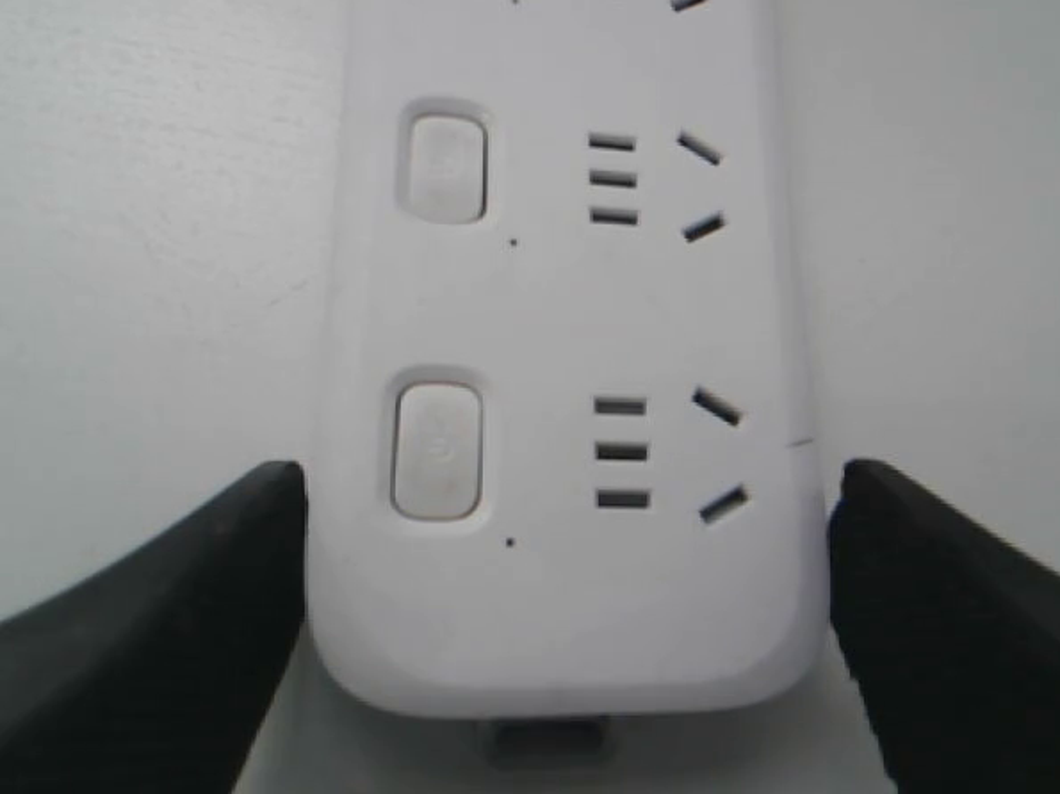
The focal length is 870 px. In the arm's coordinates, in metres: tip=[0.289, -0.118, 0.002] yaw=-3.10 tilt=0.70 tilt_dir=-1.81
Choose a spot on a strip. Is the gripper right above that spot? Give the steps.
Strip: at (570, 296)
Where the gripper would land: (579, 560)
Offset right in the image ≈ -0.002 m
Offset up in the image ≈ 0.036 m
Image right, in the arm's axes = (cos(yaw), sin(yaw)) = (cos(-3.10), sin(-3.10)) = (-0.999, -0.042)
Image up, in the arm's axes = (-sin(yaw), cos(yaw)) = (0.042, -0.999)
Move = offset right × image right + offset up × image up = -0.002 × (-0.999, -0.042) + 0.036 × (0.042, -0.999) = (0.004, -0.036) m
New position = tip + move = (0.289, -0.118) + (0.004, -0.036) = (0.293, -0.154) m
Distance to move = √(0.004² + (-0.036)²) = 0.036 m
Lined up (within 0.02 m)? 0.036 ≥ 0.02, so no
